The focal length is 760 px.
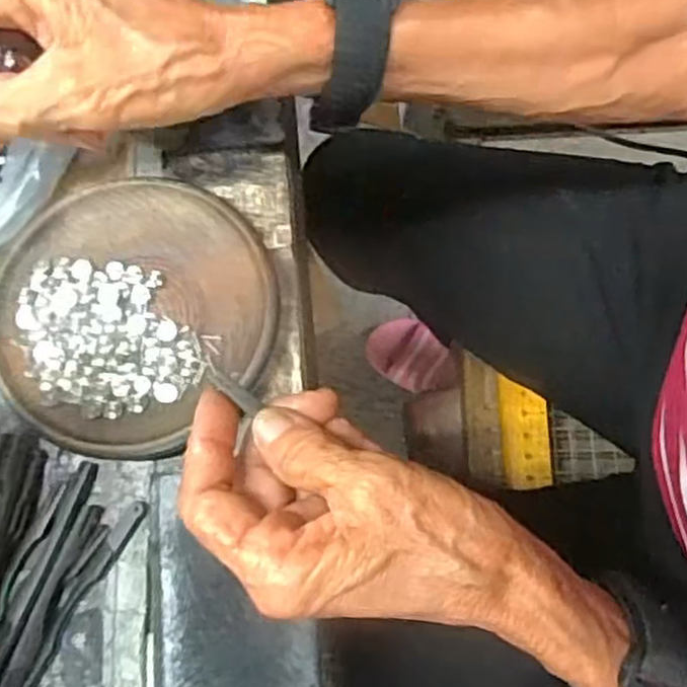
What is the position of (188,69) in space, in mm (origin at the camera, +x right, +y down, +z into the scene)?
(-51, -93, 267)

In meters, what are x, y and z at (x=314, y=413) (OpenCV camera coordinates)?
(-0.009, 0.025, 0.270)

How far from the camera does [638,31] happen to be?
29.5 centimetres

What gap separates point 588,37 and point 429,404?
0.313 meters

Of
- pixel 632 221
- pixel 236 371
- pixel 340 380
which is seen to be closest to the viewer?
pixel 236 371

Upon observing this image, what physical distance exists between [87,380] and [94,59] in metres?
0.122

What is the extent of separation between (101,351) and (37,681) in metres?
0.126

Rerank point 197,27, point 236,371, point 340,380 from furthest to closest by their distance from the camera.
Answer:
1. point 340,380
2. point 236,371
3. point 197,27

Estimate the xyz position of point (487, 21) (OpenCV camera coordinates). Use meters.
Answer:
(0.057, -0.126, 0.292)

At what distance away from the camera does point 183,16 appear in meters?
0.267

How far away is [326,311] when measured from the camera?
3.281ft

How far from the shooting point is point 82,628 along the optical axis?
0.301 m

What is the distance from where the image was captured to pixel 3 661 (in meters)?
0.288

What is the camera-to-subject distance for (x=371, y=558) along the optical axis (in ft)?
0.734

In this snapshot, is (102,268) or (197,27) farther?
(102,268)

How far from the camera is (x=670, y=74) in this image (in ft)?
1.003

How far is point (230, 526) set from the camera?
235mm

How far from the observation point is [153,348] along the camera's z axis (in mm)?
319

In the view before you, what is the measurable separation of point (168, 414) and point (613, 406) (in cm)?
27.8

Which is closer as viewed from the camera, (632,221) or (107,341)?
(107,341)

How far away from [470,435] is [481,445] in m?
0.011

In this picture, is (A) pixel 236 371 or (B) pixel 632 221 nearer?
(A) pixel 236 371

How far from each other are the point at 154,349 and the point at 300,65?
126 millimetres
